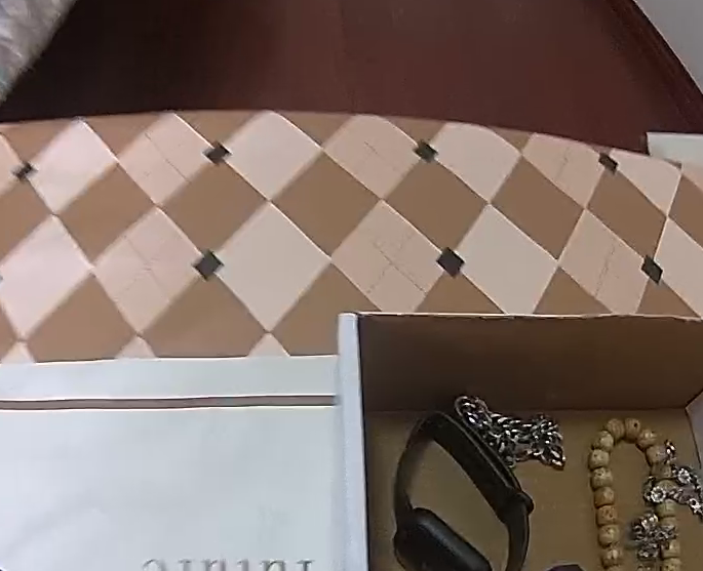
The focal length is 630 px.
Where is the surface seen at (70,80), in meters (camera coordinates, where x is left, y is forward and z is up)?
(0.559, 1.162, 0.444)

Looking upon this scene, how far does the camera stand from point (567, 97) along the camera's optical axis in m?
1.224

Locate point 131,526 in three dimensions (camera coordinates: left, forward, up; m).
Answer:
(0.087, 0.227, -0.095)

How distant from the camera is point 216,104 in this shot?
1.116 m

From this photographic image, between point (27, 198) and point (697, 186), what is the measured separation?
0.427 meters

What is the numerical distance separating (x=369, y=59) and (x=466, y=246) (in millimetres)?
1007

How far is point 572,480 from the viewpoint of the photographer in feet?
0.825

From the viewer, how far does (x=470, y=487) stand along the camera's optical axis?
24.6 centimetres

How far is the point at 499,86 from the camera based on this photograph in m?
1.218

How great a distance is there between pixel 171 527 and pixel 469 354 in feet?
0.441

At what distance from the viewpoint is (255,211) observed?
13.10 inches

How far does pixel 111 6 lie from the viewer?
136.3 cm

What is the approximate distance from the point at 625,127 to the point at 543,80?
0.197m

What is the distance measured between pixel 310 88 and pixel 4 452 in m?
1.024

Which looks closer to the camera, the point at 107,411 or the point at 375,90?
the point at 107,411

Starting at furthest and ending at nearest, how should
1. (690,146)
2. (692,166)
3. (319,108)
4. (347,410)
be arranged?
(319,108), (690,146), (692,166), (347,410)

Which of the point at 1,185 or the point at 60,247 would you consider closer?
the point at 60,247

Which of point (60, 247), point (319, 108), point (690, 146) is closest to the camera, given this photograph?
point (60, 247)

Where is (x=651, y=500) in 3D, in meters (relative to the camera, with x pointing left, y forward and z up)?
(-0.135, 0.244, -0.088)

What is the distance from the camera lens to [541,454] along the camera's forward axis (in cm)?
25.5

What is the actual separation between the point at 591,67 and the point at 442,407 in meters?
1.303

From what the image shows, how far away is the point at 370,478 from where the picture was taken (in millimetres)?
245

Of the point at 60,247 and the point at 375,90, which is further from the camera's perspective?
the point at 375,90
